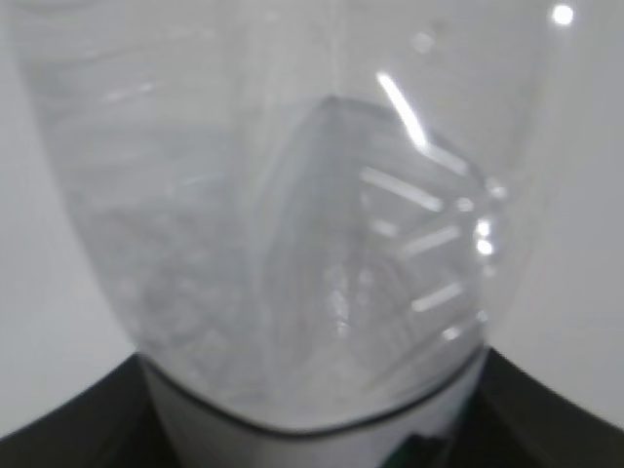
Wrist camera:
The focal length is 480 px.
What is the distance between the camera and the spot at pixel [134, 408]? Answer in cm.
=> About 7.3 cm
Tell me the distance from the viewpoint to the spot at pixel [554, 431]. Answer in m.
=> About 0.066 m
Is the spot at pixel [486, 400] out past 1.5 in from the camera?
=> Yep
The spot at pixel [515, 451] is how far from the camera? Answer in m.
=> About 0.063 m
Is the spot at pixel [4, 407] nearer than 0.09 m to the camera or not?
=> Nope
